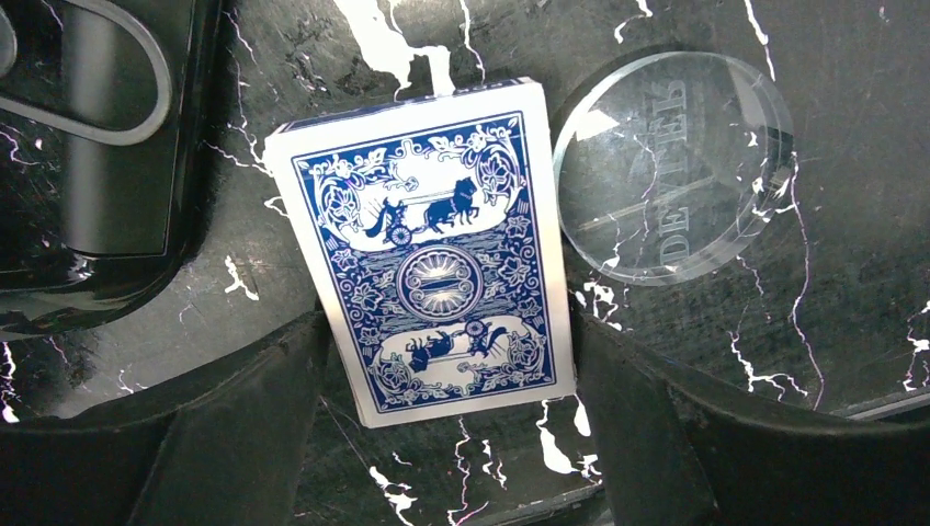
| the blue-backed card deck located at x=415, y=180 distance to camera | 4.4 inches |
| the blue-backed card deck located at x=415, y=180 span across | 2.5 inches |
